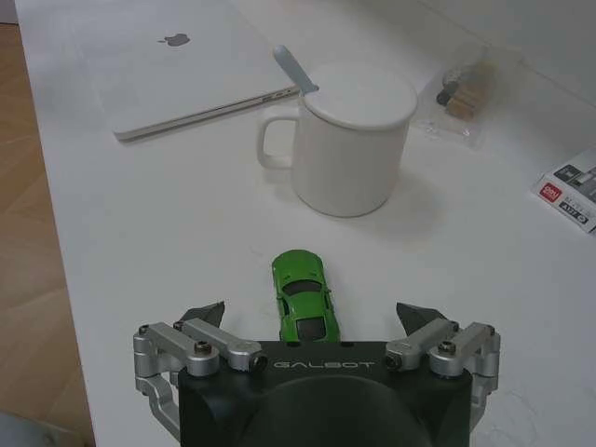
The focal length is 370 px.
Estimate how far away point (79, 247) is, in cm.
28.4
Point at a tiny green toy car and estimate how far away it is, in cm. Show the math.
Pixel: (304, 306)
Endpoints: (277, 300), (328, 294)
Size in the image = sqrt((328 - 277)^2 + (300 - 294)^2) = 51 px
Real size: about 3.5 cm
Depth = focal length * real size / size in the image = 370 * 3.5 / 51 = 25.4 cm
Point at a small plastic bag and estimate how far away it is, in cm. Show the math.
Pixel: (460, 97)
Endpoints: (437, 73), (495, 105)
Size in the image = sqrt((495 - 437)^2 + (105 - 73)^2) = 66 px
Real size: about 7.7 cm
Depth = focal length * real size / size in the image = 370 * 7.7 / 66 = 43.2 cm
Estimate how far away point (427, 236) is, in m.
0.304
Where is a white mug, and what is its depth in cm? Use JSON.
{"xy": [352, 123], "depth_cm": 24.0}
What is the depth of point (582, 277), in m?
0.285
